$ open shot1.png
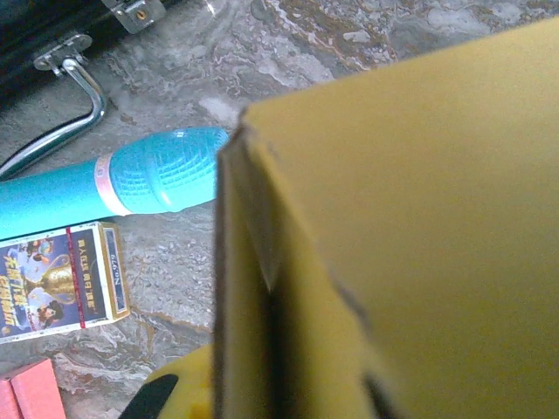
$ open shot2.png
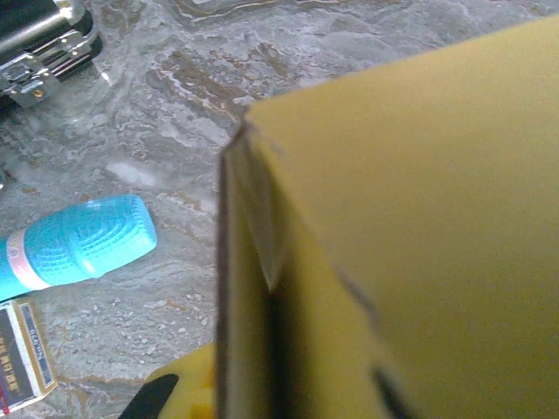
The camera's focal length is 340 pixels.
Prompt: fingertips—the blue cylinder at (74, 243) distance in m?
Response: 0.147

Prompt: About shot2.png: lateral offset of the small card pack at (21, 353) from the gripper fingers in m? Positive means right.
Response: -0.153

